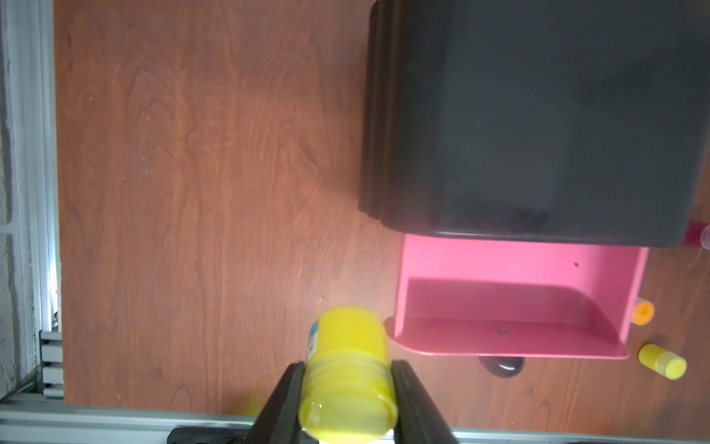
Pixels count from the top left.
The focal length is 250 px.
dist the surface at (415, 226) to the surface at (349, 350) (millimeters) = 80
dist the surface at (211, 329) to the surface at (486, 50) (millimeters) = 378
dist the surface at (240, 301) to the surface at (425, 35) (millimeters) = 320
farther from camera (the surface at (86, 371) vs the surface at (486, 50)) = surface at (86, 371)
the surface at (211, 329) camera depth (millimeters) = 322
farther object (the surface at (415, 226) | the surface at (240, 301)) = surface at (240, 301)
